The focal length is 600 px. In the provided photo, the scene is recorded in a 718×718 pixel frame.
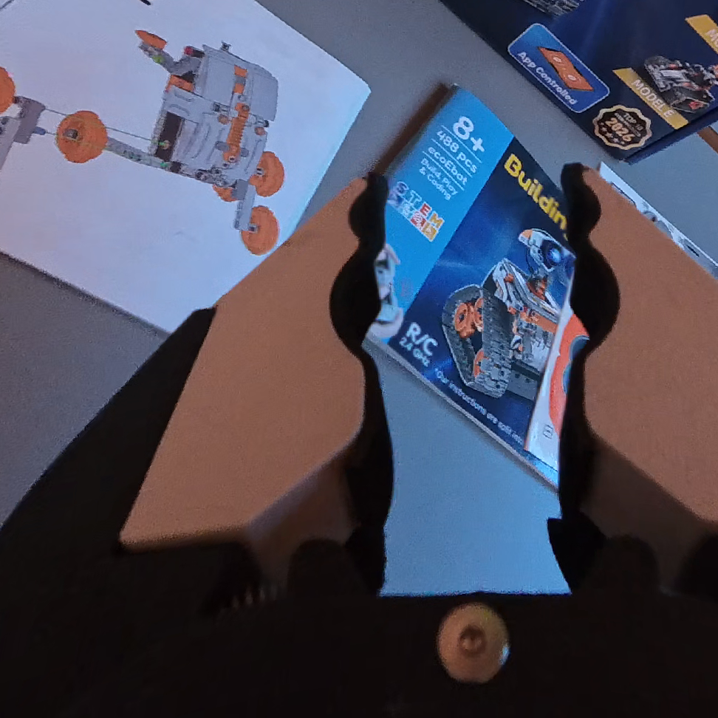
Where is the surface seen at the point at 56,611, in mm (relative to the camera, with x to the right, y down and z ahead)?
(-26, 21, 70)

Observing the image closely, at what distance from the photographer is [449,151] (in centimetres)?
23.7

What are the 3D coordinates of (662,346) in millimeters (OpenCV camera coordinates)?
(44, -2, 79)

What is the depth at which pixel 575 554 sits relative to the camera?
0.231 metres

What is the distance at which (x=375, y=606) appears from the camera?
59mm

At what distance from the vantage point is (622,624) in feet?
0.176

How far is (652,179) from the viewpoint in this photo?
1.013 feet

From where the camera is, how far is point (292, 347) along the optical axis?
9.0 centimetres

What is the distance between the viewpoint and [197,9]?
205 mm

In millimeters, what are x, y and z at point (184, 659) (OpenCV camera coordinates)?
(-13, 23, 60)

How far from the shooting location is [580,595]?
5.6 cm

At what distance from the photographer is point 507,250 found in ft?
0.804
